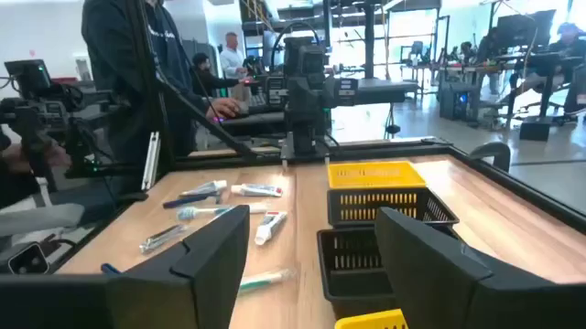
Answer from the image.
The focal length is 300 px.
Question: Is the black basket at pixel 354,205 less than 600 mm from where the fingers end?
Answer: yes

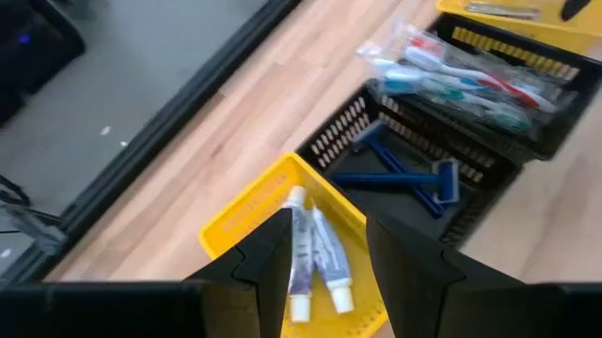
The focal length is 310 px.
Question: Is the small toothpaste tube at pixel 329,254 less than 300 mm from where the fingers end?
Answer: yes

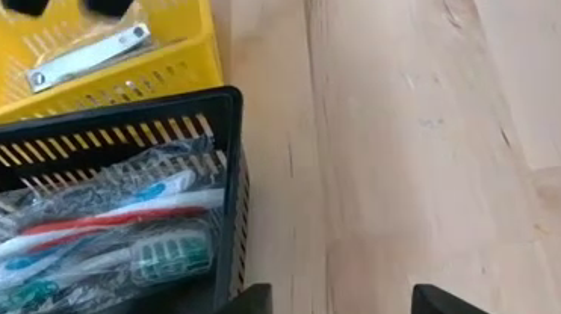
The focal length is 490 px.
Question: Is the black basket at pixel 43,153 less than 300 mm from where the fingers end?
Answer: yes

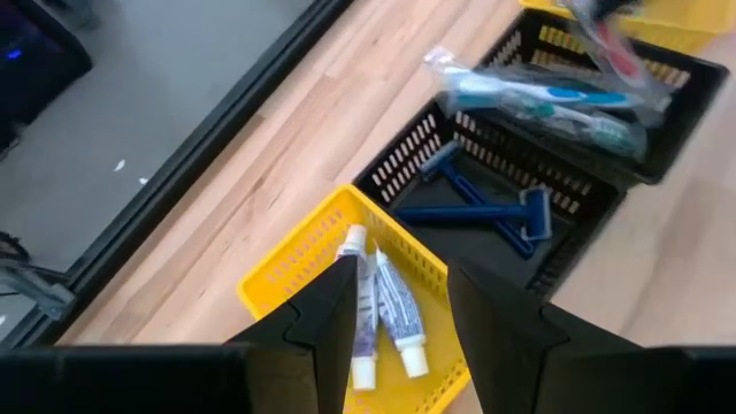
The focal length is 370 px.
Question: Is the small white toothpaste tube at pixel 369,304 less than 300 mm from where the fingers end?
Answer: yes

